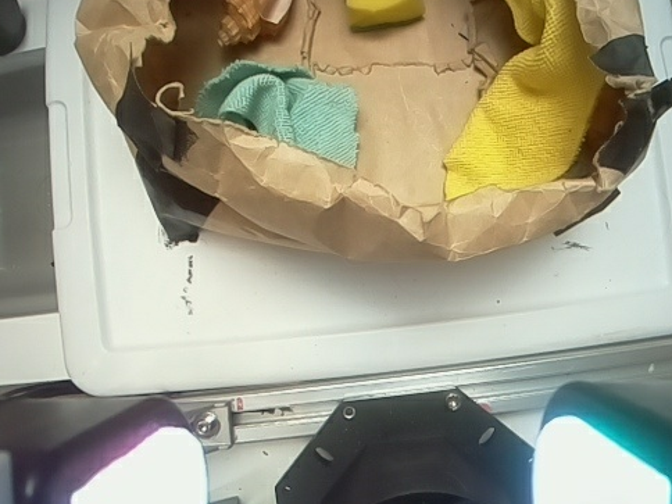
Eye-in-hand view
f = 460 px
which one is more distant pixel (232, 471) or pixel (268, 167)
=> pixel (232, 471)
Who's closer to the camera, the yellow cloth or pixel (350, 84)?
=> the yellow cloth
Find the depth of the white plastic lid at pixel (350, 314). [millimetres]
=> 276 millimeters
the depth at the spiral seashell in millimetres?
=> 279 millimeters
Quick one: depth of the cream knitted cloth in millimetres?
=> no cream knitted cloth in this image
